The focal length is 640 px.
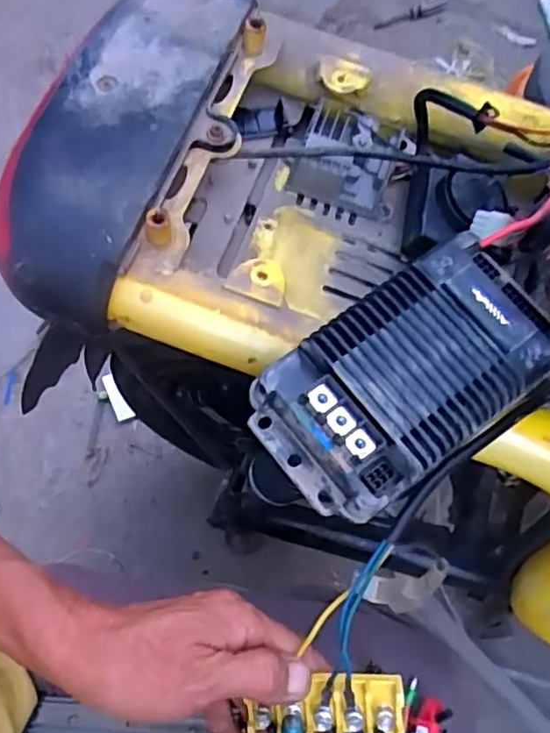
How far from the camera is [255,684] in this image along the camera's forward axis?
0.31 meters

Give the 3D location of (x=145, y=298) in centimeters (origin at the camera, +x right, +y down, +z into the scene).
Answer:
(-7.6, -3.8, 36.1)

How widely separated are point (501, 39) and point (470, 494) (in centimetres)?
110.3

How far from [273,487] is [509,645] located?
491 millimetres

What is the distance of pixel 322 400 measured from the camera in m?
0.32

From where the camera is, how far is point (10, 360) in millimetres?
931

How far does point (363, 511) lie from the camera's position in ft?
1.03

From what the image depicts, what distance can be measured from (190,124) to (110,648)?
1.019ft

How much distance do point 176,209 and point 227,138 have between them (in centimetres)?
6.3

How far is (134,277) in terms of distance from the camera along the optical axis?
1.183ft

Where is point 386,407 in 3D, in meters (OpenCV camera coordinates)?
(0.052, 0.021, 0.316)

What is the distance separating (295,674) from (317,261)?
264 millimetres

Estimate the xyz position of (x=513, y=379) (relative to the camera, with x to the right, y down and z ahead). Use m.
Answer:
(0.116, 0.008, 0.335)

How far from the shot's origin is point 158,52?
0.42 meters

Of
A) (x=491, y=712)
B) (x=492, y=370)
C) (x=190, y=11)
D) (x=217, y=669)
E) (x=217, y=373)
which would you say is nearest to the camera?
(x=217, y=669)

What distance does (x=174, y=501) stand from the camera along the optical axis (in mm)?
888

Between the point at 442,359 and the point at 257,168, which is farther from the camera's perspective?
the point at 257,168

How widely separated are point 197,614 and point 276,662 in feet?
0.15

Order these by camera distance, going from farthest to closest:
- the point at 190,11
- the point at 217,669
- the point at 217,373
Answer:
1. the point at 217,373
2. the point at 190,11
3. the point at 217,669

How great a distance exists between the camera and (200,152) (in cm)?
40.5

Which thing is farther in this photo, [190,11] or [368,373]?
[190,11]

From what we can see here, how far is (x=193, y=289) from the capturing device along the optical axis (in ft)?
1.21

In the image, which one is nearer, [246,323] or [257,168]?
[246,323]
